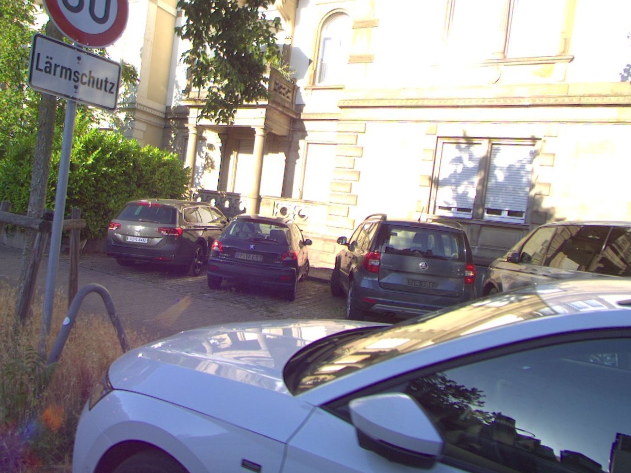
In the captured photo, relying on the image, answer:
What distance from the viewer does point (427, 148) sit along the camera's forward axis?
1227 centimetres

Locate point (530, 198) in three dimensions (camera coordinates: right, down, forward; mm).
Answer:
(4840, -832, 11454)

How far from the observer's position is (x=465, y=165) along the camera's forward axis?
1213 cm

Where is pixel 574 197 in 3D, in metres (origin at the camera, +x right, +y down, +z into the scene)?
(5.54, -0.80, 10.96)

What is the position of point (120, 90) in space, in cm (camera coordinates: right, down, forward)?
(-133, -96, 313)

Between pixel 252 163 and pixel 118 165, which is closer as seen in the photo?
pixel 118 165

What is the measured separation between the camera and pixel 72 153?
9690mm

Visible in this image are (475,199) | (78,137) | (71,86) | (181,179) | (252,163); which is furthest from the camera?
(252,163)

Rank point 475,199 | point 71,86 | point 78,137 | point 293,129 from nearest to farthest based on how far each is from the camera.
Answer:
point 71,86 → point 78,137 → point 475,199 → point 293,129

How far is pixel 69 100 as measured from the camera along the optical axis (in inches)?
111

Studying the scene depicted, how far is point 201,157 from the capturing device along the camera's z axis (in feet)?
57.2

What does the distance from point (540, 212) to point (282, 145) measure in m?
7.90

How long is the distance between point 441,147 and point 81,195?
865cm

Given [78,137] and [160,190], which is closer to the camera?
[78,137]

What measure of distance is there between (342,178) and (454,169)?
2.85 metres

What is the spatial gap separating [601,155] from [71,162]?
37.0ft

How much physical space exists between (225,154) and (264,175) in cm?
171

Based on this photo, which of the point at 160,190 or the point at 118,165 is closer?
the point at 118,165

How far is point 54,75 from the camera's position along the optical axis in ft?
8.91

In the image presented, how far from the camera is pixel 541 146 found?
11.3 meters

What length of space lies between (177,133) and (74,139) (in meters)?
8.02

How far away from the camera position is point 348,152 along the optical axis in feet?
42.9

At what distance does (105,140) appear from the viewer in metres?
10.5
